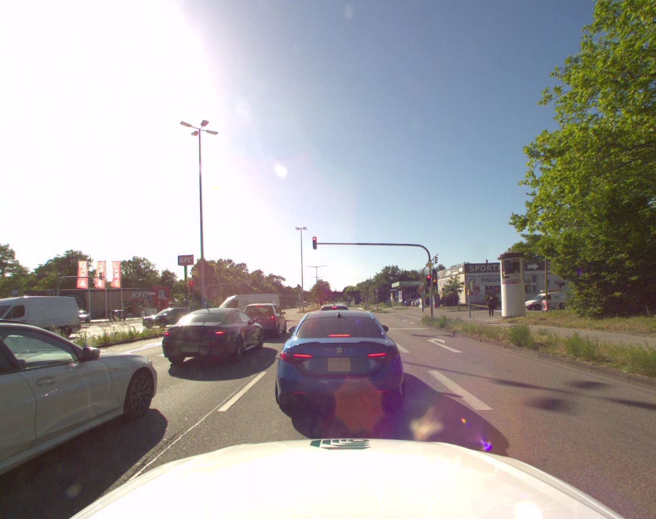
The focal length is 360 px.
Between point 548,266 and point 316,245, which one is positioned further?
point 316,245

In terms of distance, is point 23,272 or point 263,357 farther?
point 23,272

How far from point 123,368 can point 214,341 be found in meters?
3.86

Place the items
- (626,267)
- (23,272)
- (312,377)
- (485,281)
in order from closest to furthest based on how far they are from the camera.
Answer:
(312,377)
(626,267)
(485,281)
(23,272)

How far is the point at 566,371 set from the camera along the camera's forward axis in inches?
295

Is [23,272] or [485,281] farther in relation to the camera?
[23,272]

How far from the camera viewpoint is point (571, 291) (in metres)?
16.3

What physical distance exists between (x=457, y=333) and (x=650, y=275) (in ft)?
23.3

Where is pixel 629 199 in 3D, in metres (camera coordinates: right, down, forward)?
(10.85, -2.06, 13.07)

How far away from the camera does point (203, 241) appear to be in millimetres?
26559

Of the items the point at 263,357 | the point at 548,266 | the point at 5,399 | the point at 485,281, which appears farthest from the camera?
the point at 485,281

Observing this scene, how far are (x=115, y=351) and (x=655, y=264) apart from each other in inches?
715

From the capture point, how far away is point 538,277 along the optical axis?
178 feet

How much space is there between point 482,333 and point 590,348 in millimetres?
6351

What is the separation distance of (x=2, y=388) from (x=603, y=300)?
18.0m

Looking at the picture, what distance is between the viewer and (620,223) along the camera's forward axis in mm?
14046

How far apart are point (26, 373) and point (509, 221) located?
2755 cm

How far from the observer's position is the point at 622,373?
6619mm

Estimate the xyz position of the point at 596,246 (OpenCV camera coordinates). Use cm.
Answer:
(1076, -48, 1438)

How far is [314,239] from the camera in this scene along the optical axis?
24.9 meters

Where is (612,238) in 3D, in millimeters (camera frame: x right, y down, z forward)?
(10254, -700, 12936)

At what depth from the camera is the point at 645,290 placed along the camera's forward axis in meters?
13.3

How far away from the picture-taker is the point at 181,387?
654cm
